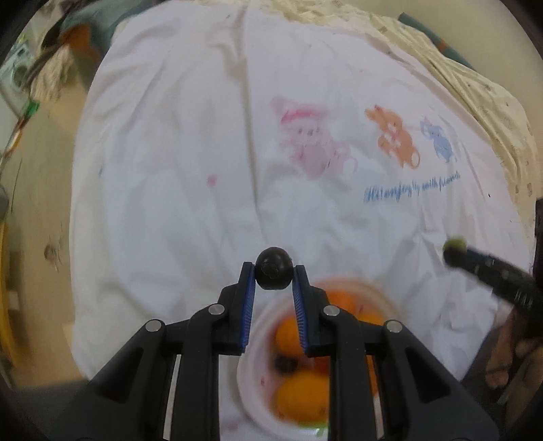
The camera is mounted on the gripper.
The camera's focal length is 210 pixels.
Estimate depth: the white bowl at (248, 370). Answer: Roughly 15.5 centimetres.
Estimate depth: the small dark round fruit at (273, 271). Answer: Roughly 11.7 centimetres.
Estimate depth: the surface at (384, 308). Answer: Roughly 20.3 centimetres.
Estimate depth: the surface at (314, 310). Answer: Roughly 8.1 centimetres.
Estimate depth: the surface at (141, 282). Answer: Roughly 15.6 centimetres.
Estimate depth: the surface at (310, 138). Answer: Roughly 28.4 centimetres.
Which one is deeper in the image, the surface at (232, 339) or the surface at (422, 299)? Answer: The surface at (422, 299).
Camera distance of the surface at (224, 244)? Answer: Roughly 20.5 centimetres.
